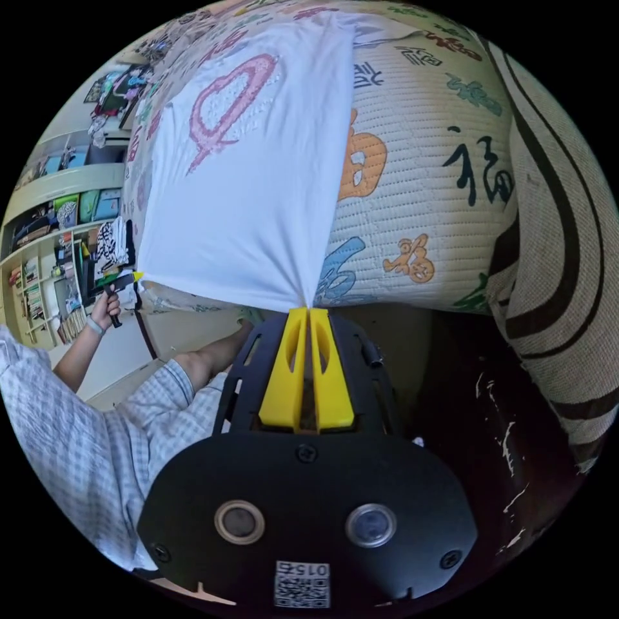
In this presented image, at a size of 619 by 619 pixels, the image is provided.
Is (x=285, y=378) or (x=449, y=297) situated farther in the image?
(x=449, y=297)

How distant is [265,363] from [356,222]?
17.7 cm

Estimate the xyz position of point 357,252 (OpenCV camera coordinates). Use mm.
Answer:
(52, -72, 198)

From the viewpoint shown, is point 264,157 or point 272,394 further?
point 264,157

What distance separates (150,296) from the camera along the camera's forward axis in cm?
49.6

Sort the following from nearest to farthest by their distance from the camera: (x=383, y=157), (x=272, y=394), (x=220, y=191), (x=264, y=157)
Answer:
(x=272, y=394) → (x=383, y=157) → (x=264, y=157) → (x=220, y=191)

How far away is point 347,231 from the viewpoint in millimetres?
191

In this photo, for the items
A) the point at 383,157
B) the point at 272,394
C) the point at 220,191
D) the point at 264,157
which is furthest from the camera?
the point at 220,191

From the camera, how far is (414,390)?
25.57 inches

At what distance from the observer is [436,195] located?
0.139m

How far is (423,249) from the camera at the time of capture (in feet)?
0.549

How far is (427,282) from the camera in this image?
7.31 inches

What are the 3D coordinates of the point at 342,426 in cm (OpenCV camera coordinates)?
(1.1, 4.0, 5.9)

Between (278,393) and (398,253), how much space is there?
185 mm

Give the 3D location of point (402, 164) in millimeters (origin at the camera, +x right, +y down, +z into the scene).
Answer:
(95, -159, 140)

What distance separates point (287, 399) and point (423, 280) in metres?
0.196

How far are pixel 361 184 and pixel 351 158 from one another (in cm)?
3.5

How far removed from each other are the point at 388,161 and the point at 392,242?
0.301ft

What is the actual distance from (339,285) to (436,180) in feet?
0.563

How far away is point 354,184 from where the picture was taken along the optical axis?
6.60 inches

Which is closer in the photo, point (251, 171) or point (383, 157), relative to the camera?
point (383, 157)

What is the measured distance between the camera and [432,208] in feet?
0.481

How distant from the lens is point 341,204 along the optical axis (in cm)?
18.2
